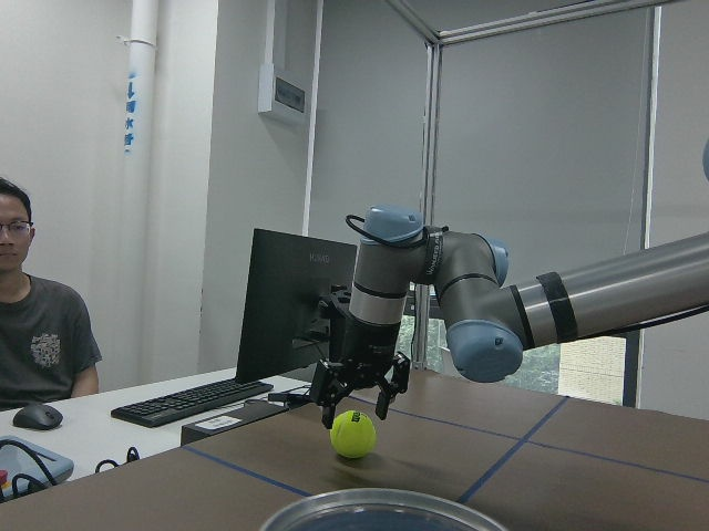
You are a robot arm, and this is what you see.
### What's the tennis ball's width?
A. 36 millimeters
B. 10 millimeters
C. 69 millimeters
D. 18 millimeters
C. 69 millimeters

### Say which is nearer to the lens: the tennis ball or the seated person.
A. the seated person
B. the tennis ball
B. the tennis ball

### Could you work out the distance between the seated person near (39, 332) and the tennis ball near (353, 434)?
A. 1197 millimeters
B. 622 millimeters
A. 1197 millimeters

